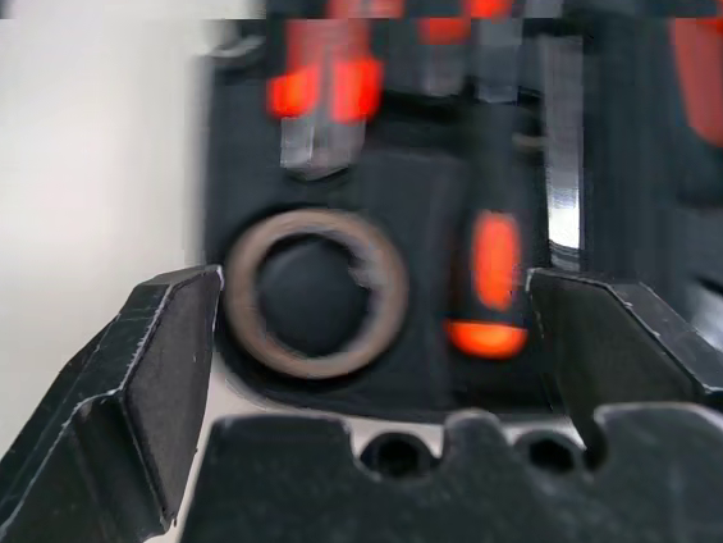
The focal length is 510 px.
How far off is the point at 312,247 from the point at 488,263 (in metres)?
0.055

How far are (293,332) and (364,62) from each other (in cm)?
9.0

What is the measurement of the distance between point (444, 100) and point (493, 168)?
29 millimetres

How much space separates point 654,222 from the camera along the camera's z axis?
17.0 cm

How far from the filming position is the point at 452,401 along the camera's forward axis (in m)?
0.152

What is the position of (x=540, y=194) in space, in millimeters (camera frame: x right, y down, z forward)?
(59, -26, 168)

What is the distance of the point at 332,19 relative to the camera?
16.2cm

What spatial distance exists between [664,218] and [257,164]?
0.134m

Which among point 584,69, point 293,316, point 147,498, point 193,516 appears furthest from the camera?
point 584,69

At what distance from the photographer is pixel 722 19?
0.185m

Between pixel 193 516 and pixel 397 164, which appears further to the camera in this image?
pixel 397 164

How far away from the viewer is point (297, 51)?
15.9 centimetres

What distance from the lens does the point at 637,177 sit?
174mm

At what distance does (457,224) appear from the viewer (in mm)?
161

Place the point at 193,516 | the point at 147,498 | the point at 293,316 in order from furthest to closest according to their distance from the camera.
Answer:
the point at 293,316
the point at 147,498
the point at 193,516

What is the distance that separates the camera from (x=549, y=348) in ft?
0.318

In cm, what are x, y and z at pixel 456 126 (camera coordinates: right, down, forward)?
(3.1, -4.9, 17.0)

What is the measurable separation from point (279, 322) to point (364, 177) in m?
0.053

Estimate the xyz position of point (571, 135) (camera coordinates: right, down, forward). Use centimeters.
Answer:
(7.1, -4.6, 17.3)

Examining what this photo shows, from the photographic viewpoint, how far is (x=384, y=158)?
0.535 feet

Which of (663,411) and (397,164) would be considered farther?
(397,164)

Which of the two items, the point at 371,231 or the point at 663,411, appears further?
the point at 371,231

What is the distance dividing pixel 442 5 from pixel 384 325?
11.0 centimetres
